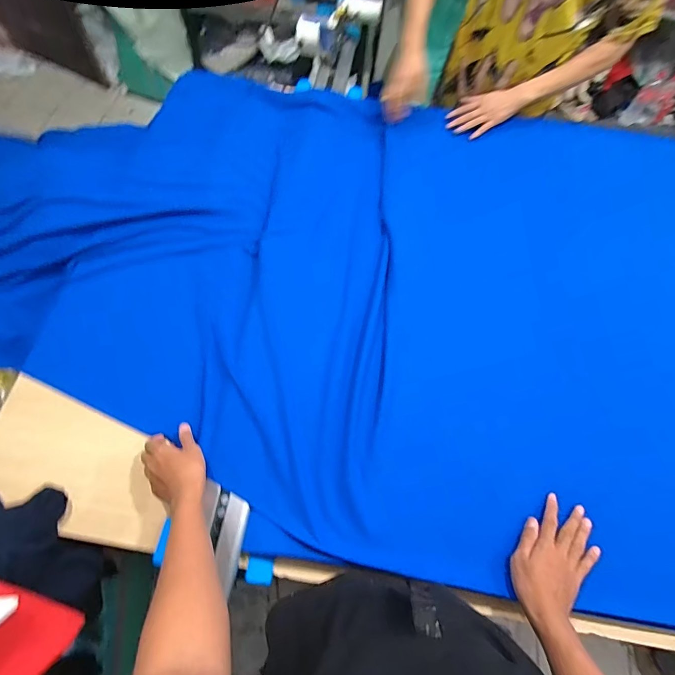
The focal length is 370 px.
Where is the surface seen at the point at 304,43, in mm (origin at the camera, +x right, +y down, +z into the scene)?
(-95, -800, 1050)

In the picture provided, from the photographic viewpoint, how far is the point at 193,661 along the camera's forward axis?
31.0 cm

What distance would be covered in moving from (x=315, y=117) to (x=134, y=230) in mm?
570

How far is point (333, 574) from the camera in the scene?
57.0 centimetres

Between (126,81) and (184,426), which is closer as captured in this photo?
(184,426)

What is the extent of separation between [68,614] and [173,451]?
30.5cm

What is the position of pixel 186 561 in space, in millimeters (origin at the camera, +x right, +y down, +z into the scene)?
(-171, 253, 404)

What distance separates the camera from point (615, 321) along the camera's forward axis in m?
1.081

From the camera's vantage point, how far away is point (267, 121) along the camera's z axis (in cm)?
105.7

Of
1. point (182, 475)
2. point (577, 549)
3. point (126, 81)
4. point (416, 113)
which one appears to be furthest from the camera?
point (126, 81)

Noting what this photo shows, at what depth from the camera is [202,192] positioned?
0.931 metres

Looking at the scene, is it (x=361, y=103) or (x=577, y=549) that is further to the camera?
(x=361, y=103)

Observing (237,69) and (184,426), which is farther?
(237,69)

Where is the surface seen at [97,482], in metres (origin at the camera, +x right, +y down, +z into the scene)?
(-0.417, 0.252, 0.620)

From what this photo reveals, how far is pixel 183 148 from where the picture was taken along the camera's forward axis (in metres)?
1.012

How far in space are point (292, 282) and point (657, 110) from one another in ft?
7.521

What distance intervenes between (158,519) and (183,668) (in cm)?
35.2

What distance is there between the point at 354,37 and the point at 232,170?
1.959 ft

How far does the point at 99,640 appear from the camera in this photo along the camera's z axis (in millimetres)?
687

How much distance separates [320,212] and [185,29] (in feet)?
5.274

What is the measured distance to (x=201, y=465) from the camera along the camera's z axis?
21.79 inches

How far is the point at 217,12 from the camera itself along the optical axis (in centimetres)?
173.6

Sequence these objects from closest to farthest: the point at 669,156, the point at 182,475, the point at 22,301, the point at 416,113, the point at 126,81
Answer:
1. the point at 182,475
2. the point at 22,301
3. the point at 416,113
4. the point at 669,156
5. the point at 126,81
